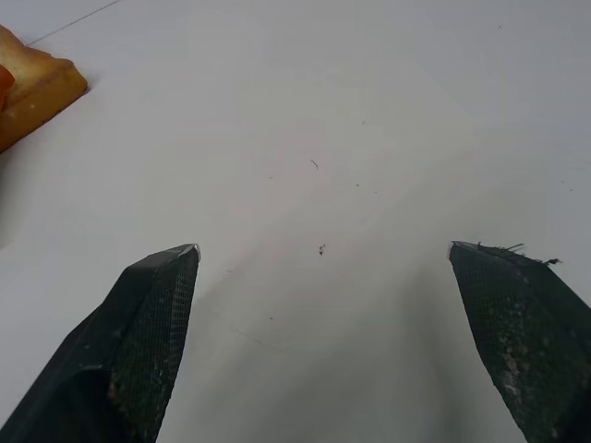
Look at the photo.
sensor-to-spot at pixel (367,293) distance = 13.4 centimetres
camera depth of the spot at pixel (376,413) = 11.2 centimetres
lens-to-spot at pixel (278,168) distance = 17.2 centimetres
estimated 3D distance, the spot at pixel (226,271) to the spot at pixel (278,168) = 5.5 centimetres
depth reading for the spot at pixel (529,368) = 6.7 centimetres
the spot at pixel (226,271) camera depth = 14.7 centimetres
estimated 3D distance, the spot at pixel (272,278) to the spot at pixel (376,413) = 5.9 centimetres
